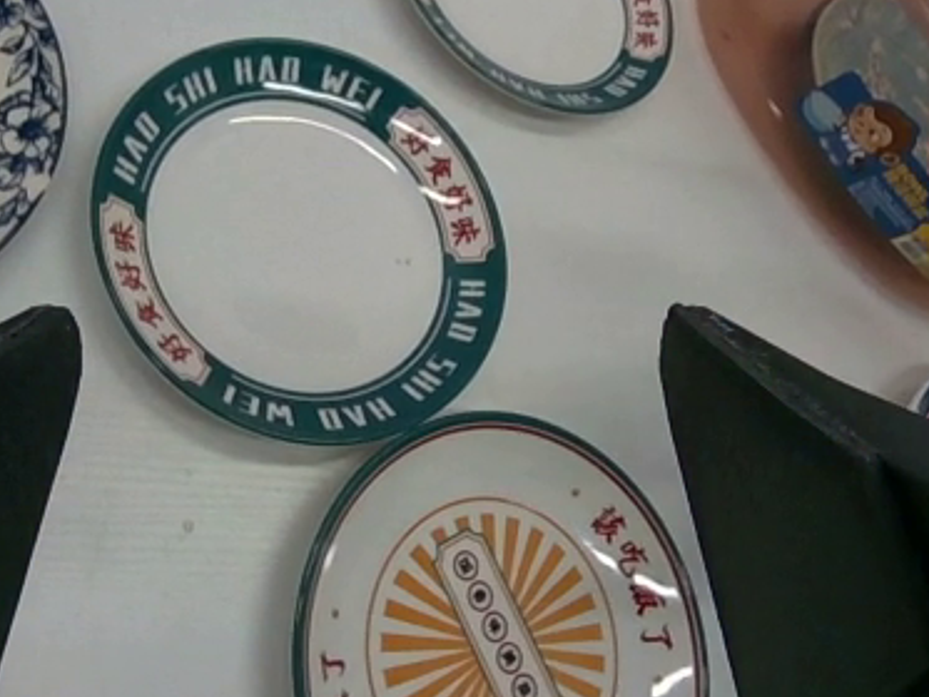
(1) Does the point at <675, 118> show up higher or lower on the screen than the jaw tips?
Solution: Higher
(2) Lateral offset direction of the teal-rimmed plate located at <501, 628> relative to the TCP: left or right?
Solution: Right
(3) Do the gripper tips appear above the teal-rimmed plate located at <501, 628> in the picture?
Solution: Yes
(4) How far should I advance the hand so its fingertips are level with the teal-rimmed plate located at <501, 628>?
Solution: 4.7 cm
